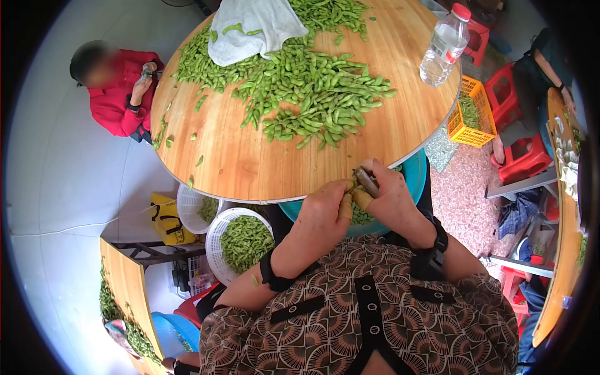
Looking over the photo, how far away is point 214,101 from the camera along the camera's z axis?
18.06 inches

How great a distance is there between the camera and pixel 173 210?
1030mm

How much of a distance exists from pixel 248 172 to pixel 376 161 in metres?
0.248

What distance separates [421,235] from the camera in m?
0.221

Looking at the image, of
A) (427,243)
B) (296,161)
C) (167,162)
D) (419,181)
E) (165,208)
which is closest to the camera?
(427,243)

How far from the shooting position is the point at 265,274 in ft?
0.828

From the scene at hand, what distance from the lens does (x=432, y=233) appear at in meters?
0.220

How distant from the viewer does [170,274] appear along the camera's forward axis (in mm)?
1036

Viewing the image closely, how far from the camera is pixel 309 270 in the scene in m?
0.282

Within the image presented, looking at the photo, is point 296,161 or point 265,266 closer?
point 265,266

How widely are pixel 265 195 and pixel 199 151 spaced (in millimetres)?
226

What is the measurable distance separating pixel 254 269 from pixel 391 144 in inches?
12.73

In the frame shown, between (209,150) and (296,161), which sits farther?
(209,150)

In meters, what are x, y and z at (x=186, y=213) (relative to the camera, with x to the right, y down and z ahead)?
(-0.725, 0.191, 1.075)

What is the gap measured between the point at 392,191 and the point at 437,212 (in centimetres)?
96.3

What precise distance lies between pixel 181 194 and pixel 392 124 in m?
1.229

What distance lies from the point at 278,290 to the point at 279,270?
1.77 inches

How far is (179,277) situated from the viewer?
3.321 feet

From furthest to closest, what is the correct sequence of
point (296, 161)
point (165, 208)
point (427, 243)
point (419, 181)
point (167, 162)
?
point (165, 208), point (167, 162), point (419, 181), point (296, 161), point (427, 243)

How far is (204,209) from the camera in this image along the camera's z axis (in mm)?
1186

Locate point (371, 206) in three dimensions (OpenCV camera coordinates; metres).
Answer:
(0.097, 0.030, 0.246)

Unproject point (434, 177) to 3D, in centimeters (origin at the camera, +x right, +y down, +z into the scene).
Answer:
(79.9, -3.8, 92.9)

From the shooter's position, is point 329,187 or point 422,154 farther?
point 422,154
